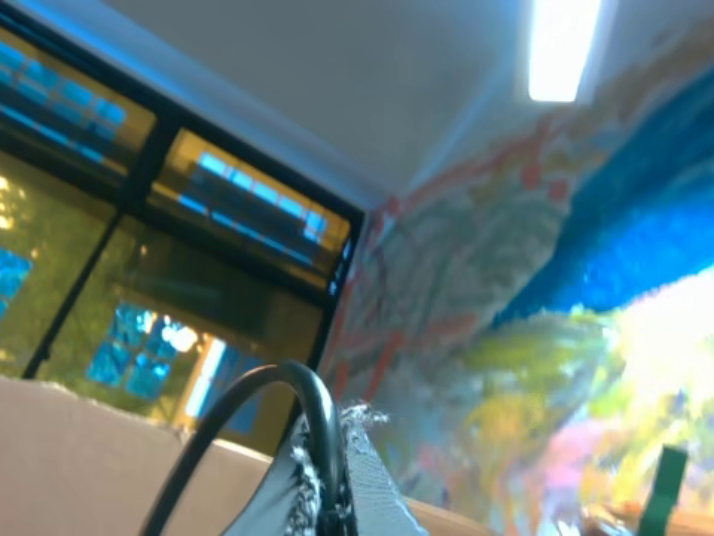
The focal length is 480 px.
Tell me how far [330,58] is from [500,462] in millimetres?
1581

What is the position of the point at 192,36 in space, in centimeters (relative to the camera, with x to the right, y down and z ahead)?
(-70.0, -98.2, 201.6)

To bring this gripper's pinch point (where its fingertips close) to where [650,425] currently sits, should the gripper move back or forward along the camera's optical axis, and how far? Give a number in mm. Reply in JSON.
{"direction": "forward", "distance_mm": 917}

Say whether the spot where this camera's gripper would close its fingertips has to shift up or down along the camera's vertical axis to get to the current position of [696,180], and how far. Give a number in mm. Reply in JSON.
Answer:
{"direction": "up", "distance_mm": 242}

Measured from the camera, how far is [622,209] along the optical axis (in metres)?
1.320

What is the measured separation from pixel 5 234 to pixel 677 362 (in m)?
2.335

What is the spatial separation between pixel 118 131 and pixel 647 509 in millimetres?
2405

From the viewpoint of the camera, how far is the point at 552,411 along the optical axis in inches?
47.77

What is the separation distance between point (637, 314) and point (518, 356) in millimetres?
340

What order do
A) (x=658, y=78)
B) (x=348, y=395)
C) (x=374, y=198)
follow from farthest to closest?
(x=374, y=198), (x=348, y=395), (x=658, y=78)

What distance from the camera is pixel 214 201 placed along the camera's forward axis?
2.413 m

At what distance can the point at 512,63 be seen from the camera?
1.766 metres

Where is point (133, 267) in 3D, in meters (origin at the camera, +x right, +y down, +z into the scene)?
(-1.028, -0.003, 2.168)

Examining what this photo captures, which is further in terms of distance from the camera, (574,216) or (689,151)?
(574,216)

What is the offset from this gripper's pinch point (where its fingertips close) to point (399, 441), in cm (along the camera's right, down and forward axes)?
(14.6, 55.3, 154.5)

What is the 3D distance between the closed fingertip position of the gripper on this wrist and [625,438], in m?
1.153

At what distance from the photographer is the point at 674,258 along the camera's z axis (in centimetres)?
113.7

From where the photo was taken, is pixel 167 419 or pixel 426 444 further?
pixel 167 419

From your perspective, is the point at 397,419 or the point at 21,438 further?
the point at 397,419

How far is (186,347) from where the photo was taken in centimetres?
221.6

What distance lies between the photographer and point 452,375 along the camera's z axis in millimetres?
1579

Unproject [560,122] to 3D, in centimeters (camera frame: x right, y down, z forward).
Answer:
(70.5, -50.5, 170.9)

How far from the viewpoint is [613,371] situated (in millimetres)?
1133

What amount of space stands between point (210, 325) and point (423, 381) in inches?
44.02

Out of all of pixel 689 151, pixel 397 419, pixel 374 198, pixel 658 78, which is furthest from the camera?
pixel 374 198

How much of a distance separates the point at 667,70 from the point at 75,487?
169.5cm

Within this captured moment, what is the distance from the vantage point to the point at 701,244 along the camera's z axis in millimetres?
1099
